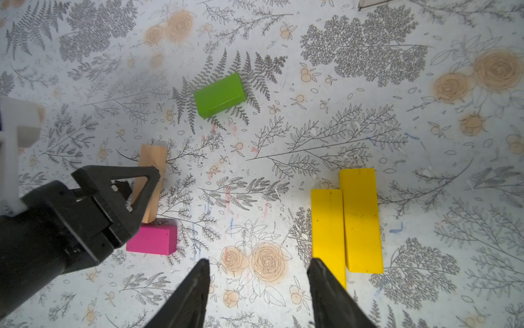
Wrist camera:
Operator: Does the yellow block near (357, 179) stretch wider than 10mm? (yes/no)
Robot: yes
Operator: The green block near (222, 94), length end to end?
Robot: 61mm
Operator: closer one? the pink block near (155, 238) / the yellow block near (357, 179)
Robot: the yellow block
